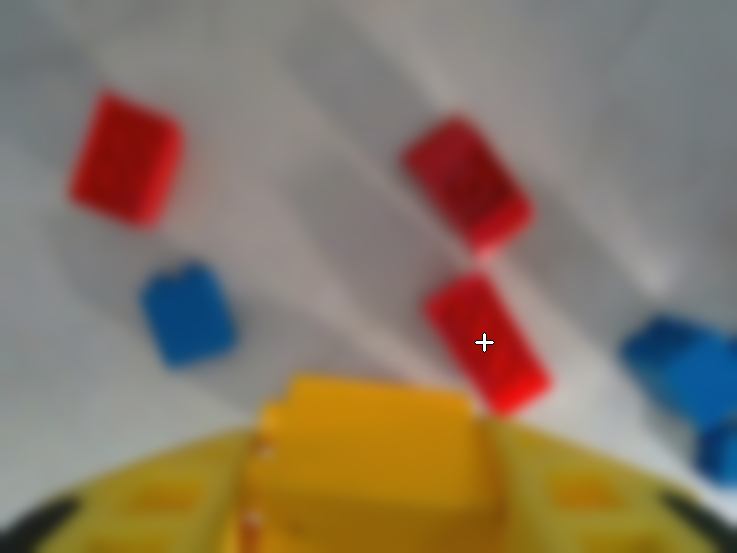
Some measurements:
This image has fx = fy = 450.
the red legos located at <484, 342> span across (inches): 1.2
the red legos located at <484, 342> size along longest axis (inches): 2.6
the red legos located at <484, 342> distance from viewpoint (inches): 8.1
